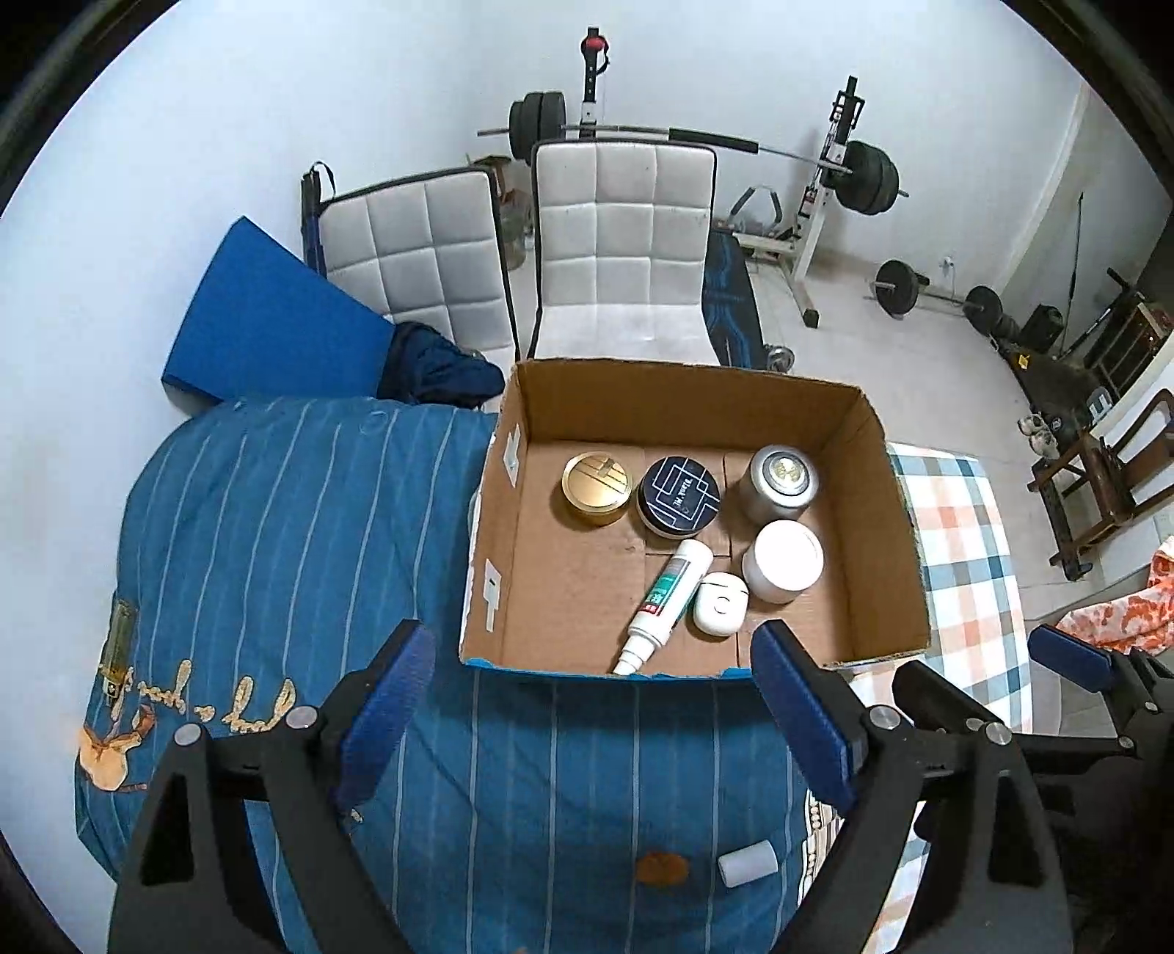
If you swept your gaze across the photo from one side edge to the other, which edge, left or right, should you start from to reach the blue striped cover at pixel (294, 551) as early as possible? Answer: left
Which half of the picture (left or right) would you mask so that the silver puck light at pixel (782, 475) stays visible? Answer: left
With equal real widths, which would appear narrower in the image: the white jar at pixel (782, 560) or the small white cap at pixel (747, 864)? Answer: the white jar
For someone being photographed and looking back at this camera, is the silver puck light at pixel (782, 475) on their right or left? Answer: left
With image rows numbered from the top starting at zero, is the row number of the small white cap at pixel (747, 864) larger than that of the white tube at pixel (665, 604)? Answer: yes
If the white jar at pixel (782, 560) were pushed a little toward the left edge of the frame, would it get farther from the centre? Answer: no
